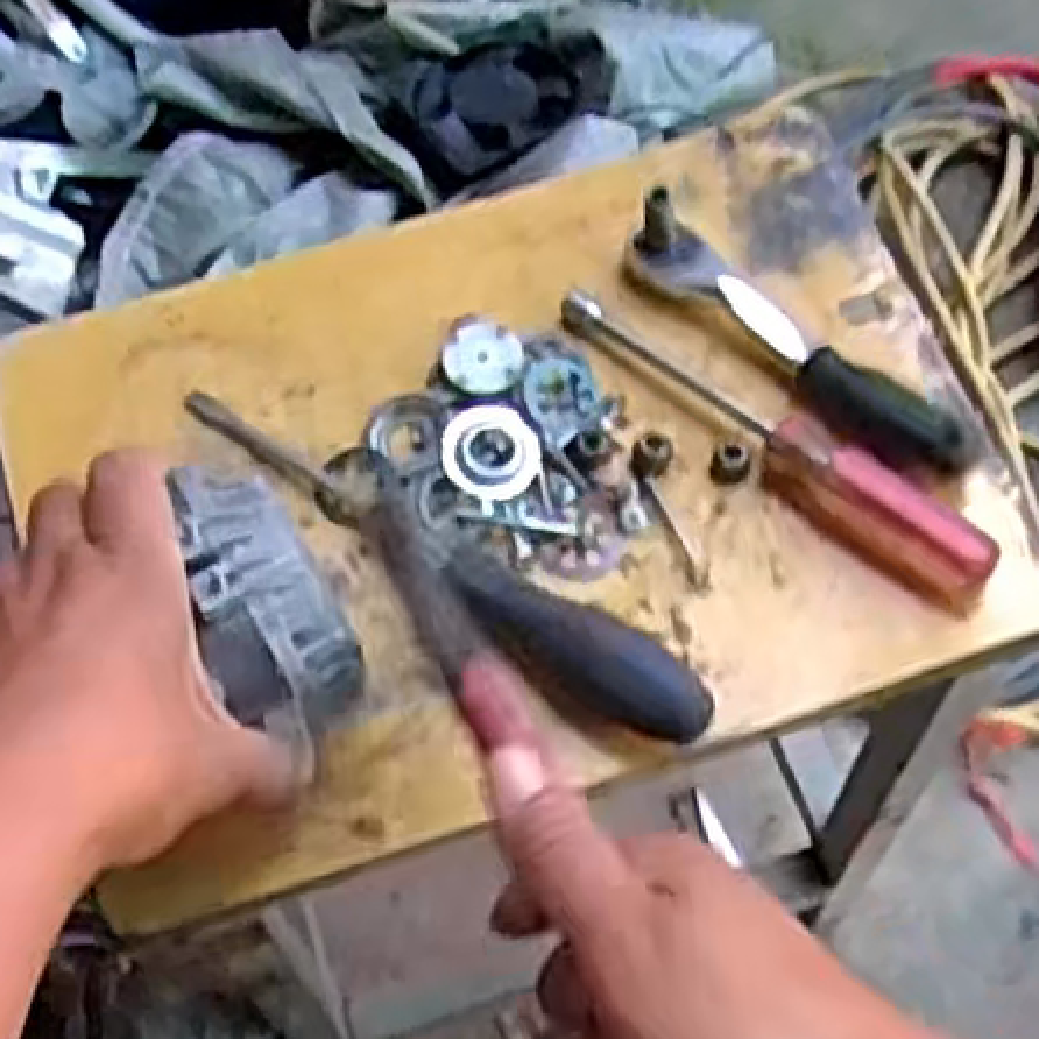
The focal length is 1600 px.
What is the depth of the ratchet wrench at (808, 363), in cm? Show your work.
Edge pixels: (642, 217), (963, 472)
Real span across the line of sight ≈ 14.5 cm
Span in pixels = √((963 - 642)² + (472 - 217)²) = 410 px
Depth = focal length · real span / span in pixels = 1600 · 14.5 / 410 = 56.6 cm
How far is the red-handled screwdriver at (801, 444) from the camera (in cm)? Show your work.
Edge pixels: (562, 302), (985, 586)
Real span across the line of sight ≈ 17.7 cm
Span in pixels = √((985 - 562)² + (586 - 302)²) = 509 px
Depth = focal length · real span / span in pixels = 1600 · 17.7 / 509 = 55.6 cm
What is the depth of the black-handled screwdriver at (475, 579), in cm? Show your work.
Edge pixels: (184, 404), (694, 741)
Real span across the line of sight ≈ 20.6 cm
Span in pixels = √((694 - 184)² + (741 - 404)²) = 611 px
Depth = focal length · real span / span in pixels = 1600 · 20.6 / 611 = 53.9 cm
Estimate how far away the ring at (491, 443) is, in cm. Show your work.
Edge pixels: (439, 454), (542, 454)
Real span across the line of sight ≈ 3.6 cm
Span in pixels = 542 - 439 = 103 px
Depth = focal length · real span / span in pixels = 1600 · 3.6 / 103 = 55.9 cm
